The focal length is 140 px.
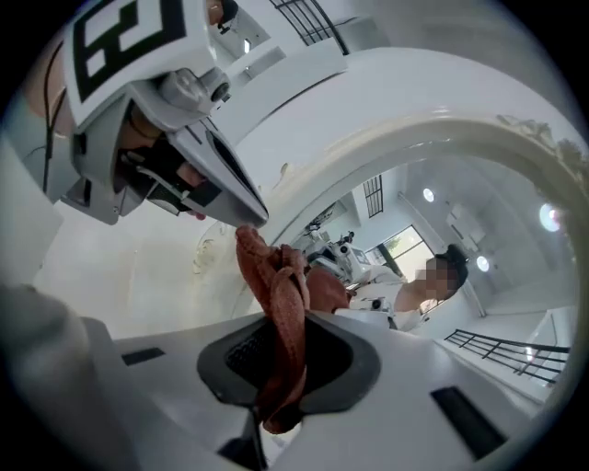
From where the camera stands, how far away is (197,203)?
0.076 meters

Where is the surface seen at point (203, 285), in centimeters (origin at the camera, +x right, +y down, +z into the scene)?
(-17.3, 9.0, 23.1)

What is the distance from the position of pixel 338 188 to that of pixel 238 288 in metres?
0.212

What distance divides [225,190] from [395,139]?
20.9 cm

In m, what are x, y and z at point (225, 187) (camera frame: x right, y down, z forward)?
(-0.042, -0.031, 0.076)

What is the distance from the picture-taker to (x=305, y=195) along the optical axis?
185 millimetres

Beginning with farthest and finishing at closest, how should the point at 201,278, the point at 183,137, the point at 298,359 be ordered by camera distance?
the point at 201,278 → the point at 298,359 → the point at 183,137

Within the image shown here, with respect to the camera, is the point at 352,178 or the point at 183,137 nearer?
the point at 183,137

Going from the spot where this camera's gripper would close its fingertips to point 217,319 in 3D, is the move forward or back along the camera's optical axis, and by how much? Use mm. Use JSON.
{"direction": "forward", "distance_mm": 72}

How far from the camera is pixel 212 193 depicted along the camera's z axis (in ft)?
0.246

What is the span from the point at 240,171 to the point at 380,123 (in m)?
0.198

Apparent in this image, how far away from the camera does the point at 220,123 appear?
2.148 ft

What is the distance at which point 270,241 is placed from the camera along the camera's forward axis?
20.7 cm

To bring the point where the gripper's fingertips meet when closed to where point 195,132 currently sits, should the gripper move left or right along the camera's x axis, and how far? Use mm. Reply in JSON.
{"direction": "left", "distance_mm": 51}

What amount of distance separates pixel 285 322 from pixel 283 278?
1.18 inches

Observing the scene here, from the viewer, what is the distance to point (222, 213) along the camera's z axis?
9.3 cm

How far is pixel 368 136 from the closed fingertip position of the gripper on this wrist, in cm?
21.7

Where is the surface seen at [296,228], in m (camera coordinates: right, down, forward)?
(0.003, -0.015, 0.217)

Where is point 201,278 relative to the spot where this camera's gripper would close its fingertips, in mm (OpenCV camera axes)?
(-180, 27, 137)

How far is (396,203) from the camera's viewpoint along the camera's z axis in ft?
18.091

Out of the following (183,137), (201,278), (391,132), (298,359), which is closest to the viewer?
(183,137)

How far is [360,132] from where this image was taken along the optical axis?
0.157 metres

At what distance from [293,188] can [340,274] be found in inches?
8.33

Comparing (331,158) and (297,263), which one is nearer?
(297,263)

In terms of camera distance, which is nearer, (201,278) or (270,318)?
(270,318)

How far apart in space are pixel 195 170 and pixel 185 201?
2.2cm

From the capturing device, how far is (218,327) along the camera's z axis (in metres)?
0.066
